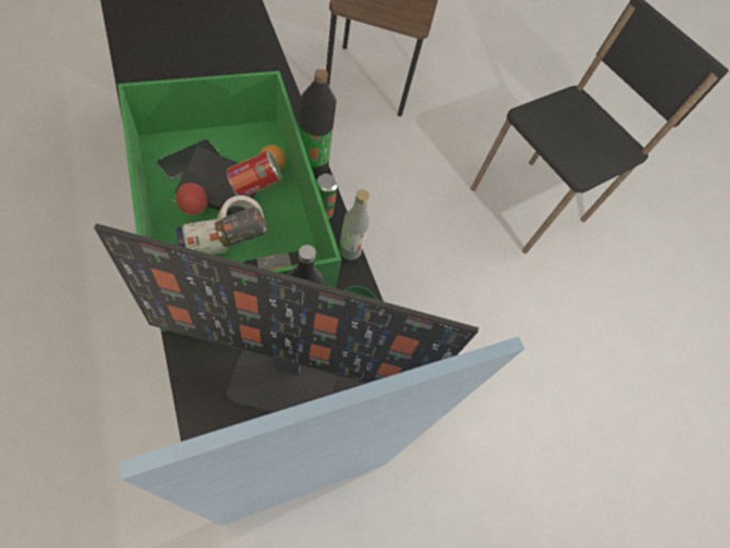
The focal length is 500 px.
Euclidean distance the bottle near (317, 122) to the monitor near (277, 322): 0.59 m
depth reading for the phone near (181, 158): 1.34 m
Euclidean distance the jar near (240, 226) to the phone near (181, 158): 0.42 m
the monitor near (277, 322) distance to camera: 0.85 m
the spot at pixel (348, 223)-the spot at pixel (464, 450) closer to camera: The spot at pixel (348, 223)
range to the jar near (240, 226): 1.06 m
depth to the bottle near (317, 122): 1.22 m
camera depth of the spot at pixel (332, 120): 1.24 m
